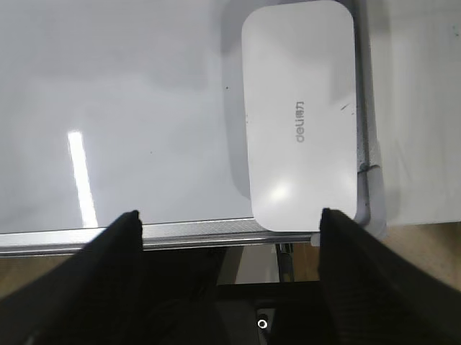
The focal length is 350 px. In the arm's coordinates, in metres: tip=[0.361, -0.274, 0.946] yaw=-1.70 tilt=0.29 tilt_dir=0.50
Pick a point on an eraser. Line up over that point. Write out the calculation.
Eraser: at (300, 116)
Where the gripper would land: (252, 170)
Gap right in the image ≈ 0.027 m
Gap up in the image ≈ 0.034 m
Image right, in the arm's axes = (cos(yaw), sin(yaw)) = (cos(-1.70), sin(-1.70)) = (-0.129, -0.992)
Image up, in the arm's axes = (-sin(yaw), cos(yaw)) = (0.992, -0.129)
Move = gap right × image right + gap up × image up = 0.027 × (-0.129, -0.992) + 0.034 × (0.992, -0.129) = (0.030, -0.031) m
Target = tip + move = (0.361, -0.274) + (0.030, -0.031) = (0.391, -0.305) m
Length of the move = √(0.030² + (-0.031)²) = 0.043 m
Already lined up (within 0.02 m)? 0.043 ≥ 0.02, so no
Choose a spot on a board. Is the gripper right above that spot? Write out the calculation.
Board: at (143, 108)
Where the gripper would land: (252, 170)
Gap right in the image ≈ -0.082 m
Gap up in the image ≈ 0.035 m
Image right, in the arm's axes = (cos(yaw), sin(yaw)) = (cos(-1.70), sin(-1.70)) = (-0.129, -0.992)
Image up, in the arm's axes = (-sin(yaw), cos(yaw)) = (0.992, -0.129)
Move = gap right × image right + gap up × image up = -0.082 × (-0.129, -0.992) + 0.035 × (0.992, -0.129) = (0.045, 0.077) m
Target = tip + move = (0.361, -0.274) + (0.045, 0.077) = (0.406, -0.197) m
Length of the move = √(0.045² + 0.077²) = 0.089 m
Lined up (within 0.02 m)? 0.089 ≥ 0.02, so no
